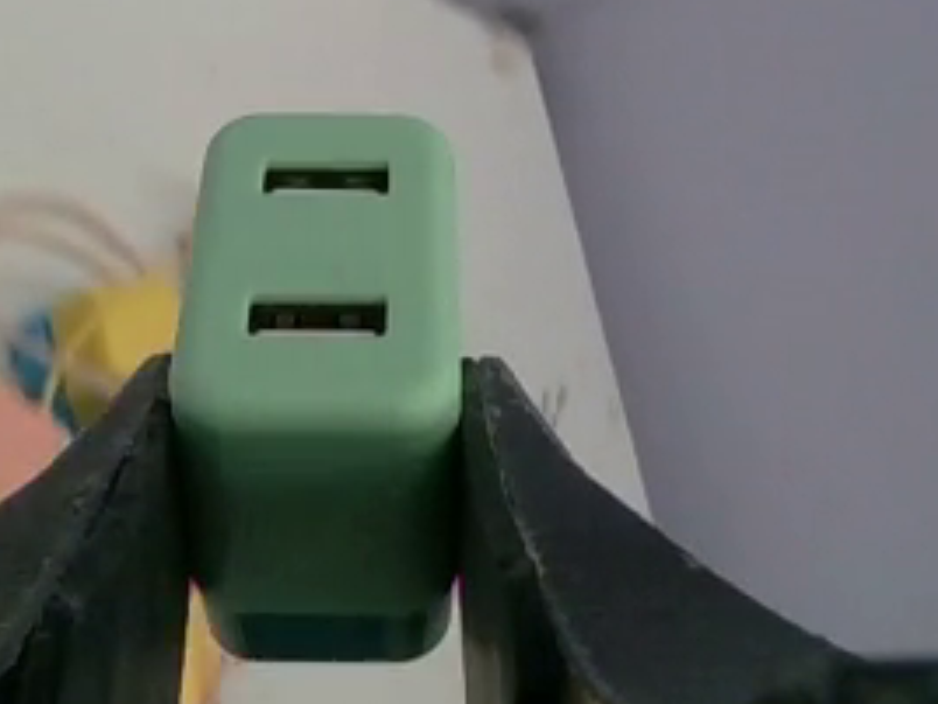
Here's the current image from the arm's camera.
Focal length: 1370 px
To approach the green plug, should a gripper at the image's centre head right or left in the picture? left
Which image half, left or right, should the arm drop a lid in so it shares a side with the green plug? left
